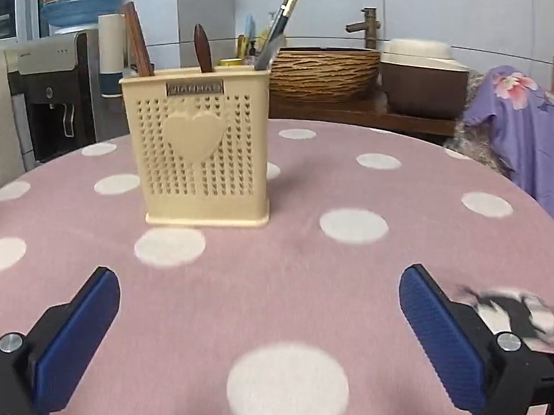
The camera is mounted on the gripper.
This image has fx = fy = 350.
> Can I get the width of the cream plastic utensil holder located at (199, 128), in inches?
Just about 5.2 in.
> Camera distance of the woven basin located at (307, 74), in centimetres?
89.3 cm.
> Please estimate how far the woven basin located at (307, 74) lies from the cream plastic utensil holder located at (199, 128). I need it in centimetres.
Just about 63.9 cm.
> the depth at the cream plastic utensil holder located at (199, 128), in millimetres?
Maybe 317 mm.
